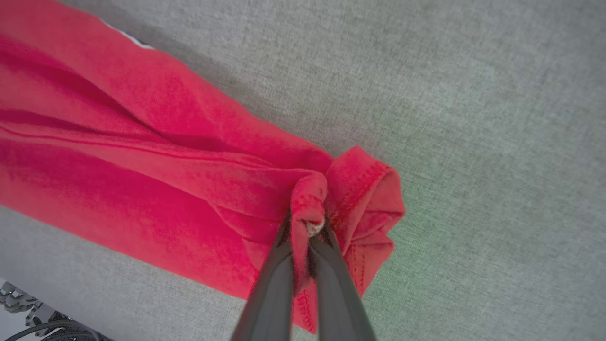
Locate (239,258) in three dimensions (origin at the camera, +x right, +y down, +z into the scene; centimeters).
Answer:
(-3.2, 4.5, 11.7)

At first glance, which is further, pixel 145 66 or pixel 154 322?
pixel 154 322

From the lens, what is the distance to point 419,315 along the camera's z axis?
11.4 centimetres

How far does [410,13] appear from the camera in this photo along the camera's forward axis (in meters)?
0.09

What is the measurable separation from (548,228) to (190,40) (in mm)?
181

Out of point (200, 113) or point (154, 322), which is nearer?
point (200, 113)

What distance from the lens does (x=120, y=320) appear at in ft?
0.49

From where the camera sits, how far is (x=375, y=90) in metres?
0.10

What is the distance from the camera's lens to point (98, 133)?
10.9 centimetres

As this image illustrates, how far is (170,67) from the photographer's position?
0.326 ft

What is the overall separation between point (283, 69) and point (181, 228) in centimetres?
9.3

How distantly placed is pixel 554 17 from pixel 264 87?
0.12 metres

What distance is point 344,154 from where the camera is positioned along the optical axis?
0.10m

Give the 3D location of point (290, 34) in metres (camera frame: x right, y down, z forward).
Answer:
(-0.005, -0.057, 0.097)

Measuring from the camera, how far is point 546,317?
10.7 cm

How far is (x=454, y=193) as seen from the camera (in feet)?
0.33

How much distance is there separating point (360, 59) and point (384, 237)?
7.6 centimetres

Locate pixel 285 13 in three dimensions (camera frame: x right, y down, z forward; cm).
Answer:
(-0.7, -6.5, 9.6)

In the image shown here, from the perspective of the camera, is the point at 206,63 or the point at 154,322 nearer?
the point at 206,63

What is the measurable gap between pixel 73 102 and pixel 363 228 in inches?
5.78

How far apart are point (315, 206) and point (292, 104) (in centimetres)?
4.8
